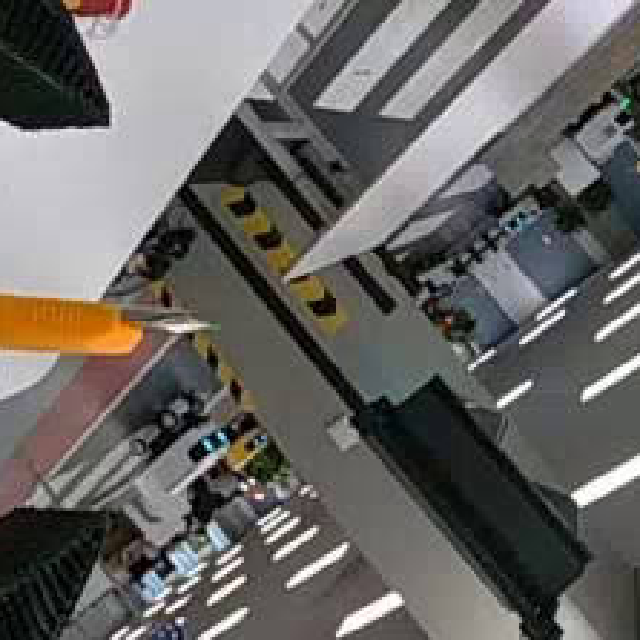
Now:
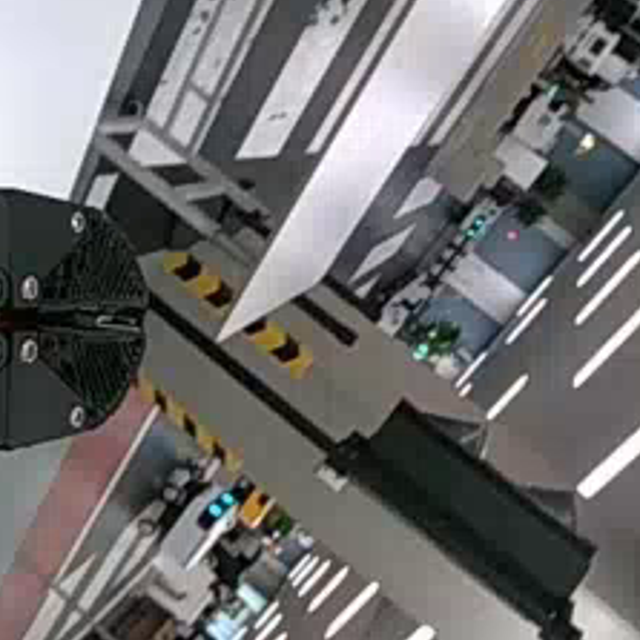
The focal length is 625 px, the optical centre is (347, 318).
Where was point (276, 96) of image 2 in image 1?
[366, 51]
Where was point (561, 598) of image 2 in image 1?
[548, 595]
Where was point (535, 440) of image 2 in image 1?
[538, 442]
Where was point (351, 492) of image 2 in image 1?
[363, 453]
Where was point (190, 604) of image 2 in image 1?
[162, 528]
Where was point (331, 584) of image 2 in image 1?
[299, 539]
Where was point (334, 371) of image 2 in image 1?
[364, 335]
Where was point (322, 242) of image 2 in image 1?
[393, 208]
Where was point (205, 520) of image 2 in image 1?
[196, 453]
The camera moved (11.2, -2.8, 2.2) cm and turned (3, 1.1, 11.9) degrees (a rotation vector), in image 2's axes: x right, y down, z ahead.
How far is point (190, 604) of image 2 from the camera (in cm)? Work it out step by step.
In image 1: (162, 528)
Lens distortion: small
With the camera's turn undone = (162, 528) rotated by (-3, -1.1, -11.9) degrees = (197, 602)
Disparity in x = 197 − 190 = 7 px, too small to triangulate
Estimated depth ≈ 914.9 cm
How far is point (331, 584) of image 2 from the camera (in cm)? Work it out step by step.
In image 1: (299, 539)
Lens distortion: small
With the camera's turn undone = (299, 539) rotated by (-3, -1.1, -11.9) degrees = (337, 583)
Disparity in x = 337 − 331 = 6 px, too small to triangulate
Estimated depth ≈ 931.8 cm
